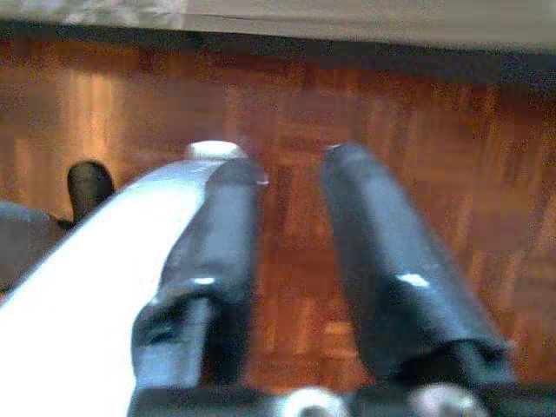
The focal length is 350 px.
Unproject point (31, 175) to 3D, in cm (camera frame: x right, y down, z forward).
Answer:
(-43.5, -5.0, 61.7)

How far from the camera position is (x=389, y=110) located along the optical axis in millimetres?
654

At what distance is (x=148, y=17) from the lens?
13.67 inches

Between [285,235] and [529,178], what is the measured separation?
519mm

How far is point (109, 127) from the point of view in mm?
611

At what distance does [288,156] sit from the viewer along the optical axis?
0.65 meters

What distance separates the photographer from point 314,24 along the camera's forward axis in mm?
332

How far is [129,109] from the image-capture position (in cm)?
60.8

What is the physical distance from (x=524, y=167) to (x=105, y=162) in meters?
0.81

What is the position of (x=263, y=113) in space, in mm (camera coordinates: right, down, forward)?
(-26, -162, 630)

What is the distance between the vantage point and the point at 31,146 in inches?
23.91

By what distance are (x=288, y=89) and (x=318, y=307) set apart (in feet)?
1.47

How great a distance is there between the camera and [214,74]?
0.61 metres

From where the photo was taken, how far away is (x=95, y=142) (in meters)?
0.61

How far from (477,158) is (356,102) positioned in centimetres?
27.7

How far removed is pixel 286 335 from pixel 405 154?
0.45 metres

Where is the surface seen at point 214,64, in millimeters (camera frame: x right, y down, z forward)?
(-110, -238, 602)

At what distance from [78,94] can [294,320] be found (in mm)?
594
